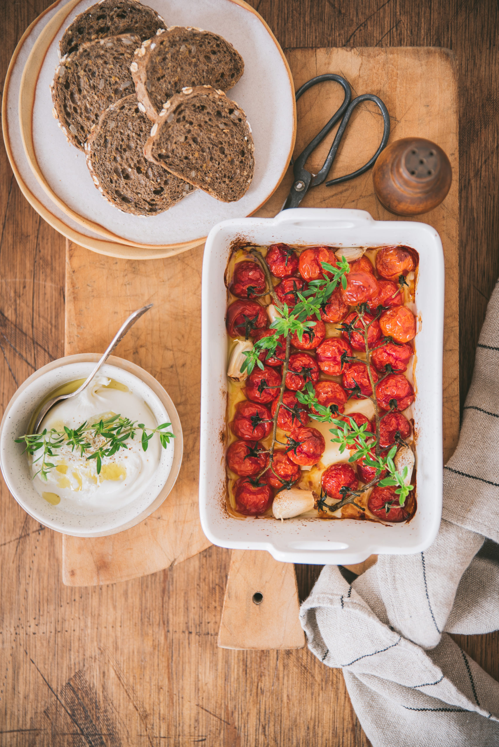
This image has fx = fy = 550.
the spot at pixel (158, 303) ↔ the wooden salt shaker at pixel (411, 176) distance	19.0cm
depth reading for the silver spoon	36.9cm
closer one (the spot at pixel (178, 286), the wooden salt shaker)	the wooden salt shaker
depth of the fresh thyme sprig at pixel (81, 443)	36.8cm
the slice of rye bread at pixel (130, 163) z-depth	37.4cm
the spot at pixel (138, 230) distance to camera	38.5cm
